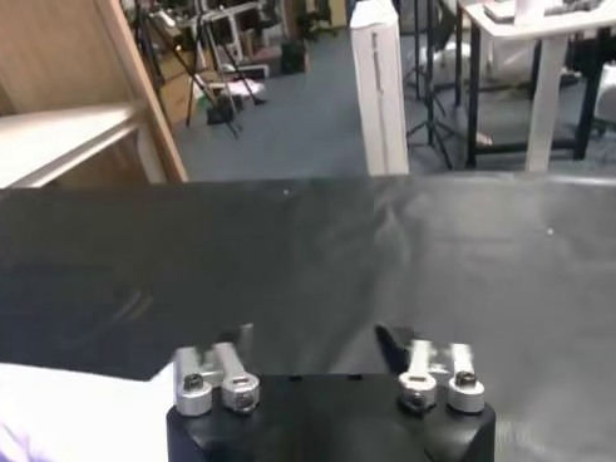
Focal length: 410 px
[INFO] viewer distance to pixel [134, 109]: 47.2 inches
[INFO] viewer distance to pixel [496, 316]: 11.9 inches
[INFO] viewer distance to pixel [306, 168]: 104.2 inches
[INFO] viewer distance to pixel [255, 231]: 18.1 inches
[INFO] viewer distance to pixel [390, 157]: 45.9 inches
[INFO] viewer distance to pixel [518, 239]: 14.6 inches
